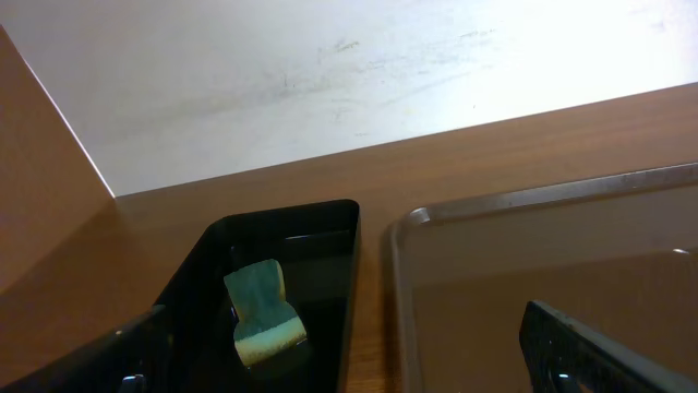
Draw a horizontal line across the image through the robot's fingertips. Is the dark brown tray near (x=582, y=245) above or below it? Above.
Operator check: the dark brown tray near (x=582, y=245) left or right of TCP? Right.
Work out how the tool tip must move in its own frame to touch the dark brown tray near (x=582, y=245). 21.3 cm right; 10.8 cm down; 19.9 cm forward.
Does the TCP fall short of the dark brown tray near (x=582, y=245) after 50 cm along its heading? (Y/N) N.
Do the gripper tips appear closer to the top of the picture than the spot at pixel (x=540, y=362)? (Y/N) Y.
